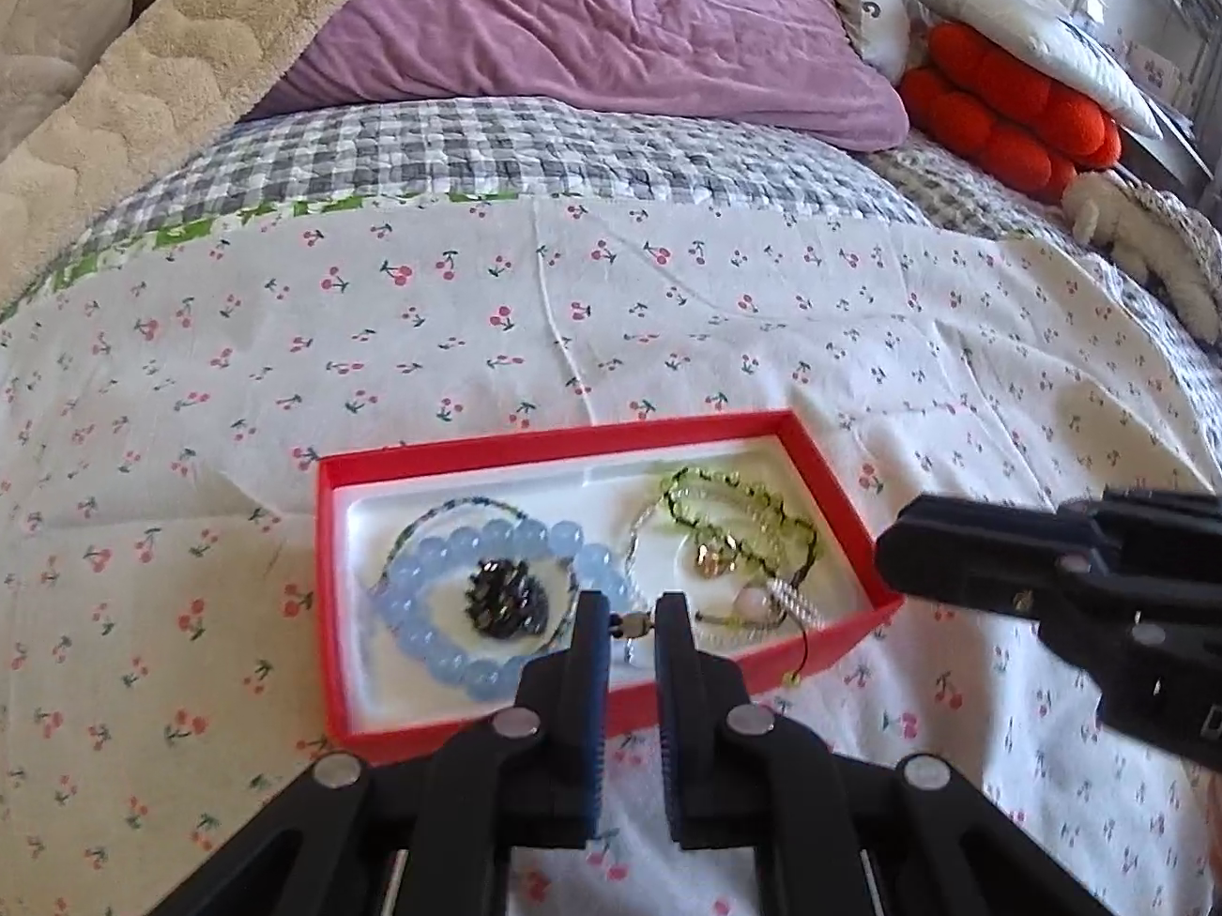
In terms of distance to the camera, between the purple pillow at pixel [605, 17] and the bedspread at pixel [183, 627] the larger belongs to the purple pillow.
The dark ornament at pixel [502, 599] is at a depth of 16.0 centimetres.
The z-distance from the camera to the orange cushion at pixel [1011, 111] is 61.0 centimetres.
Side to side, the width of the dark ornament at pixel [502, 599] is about 2.4 centimetres.
